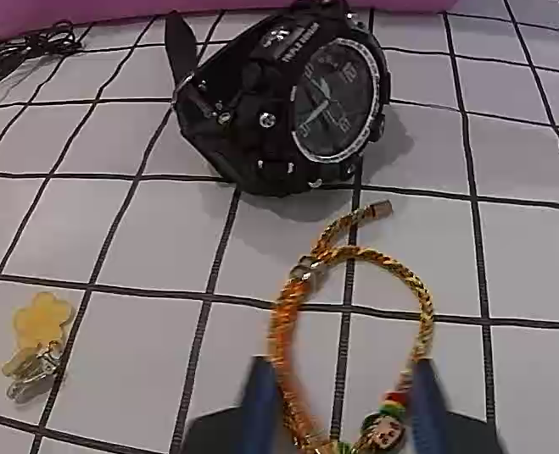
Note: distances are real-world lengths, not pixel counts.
1. How long would a straight line from the point at <252, 280> to the point at <41, 258> be? Round it.
7 centimetres.
2. In the actual world, the point at <382, 246> is how far from the point at <167, 232>? Round it.
7 centimetres.
3. What is the depth value of the point at <316, 17>? Round it.
14 centimetres.
4. How far into the scene is the point at <167, 232>, counting from the camera? Round it.
16 centimetres.
5. Estimate how far from the lens the point at <440, 71> is. Round it.
21 centimetres.
6. How far away from the viewer does the point at <41, 258> sit? Round it.
16 centimetres.
